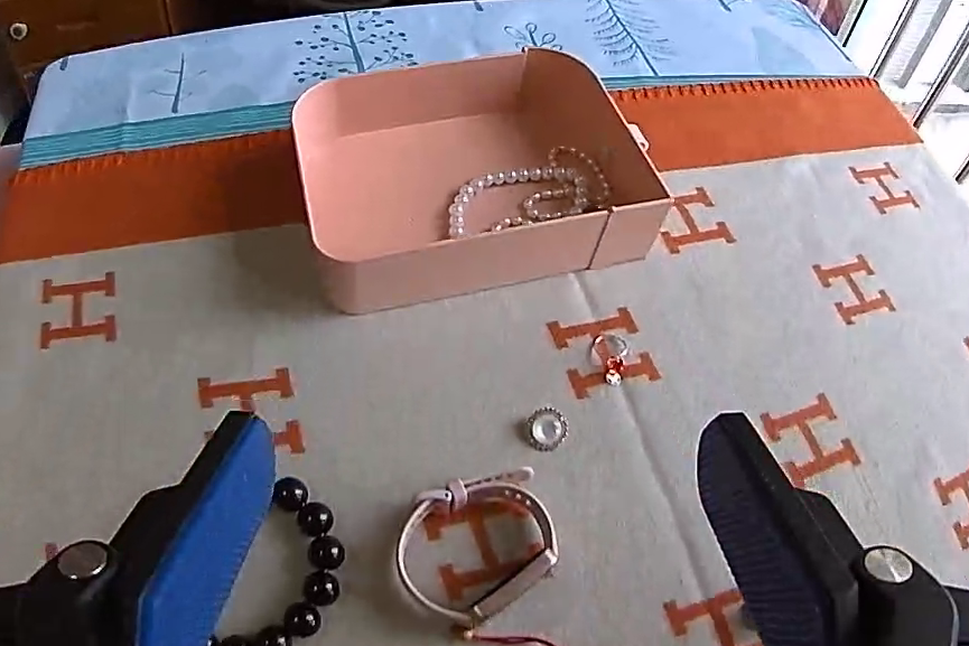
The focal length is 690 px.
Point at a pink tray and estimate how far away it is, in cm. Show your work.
Position in the image: (384, 147)
Endpoints: (305, 204), (636, 140)
Apparent size = √((636 - 305)² + (204 - 140)²) = 337 px
True size ≈ 18.6 cm
Depth = focal length · true size / apparent size = 690 · 18.6 / 337 = 38.1 cm
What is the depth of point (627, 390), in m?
0.325
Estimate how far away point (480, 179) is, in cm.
38.9
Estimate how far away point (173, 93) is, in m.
0.427
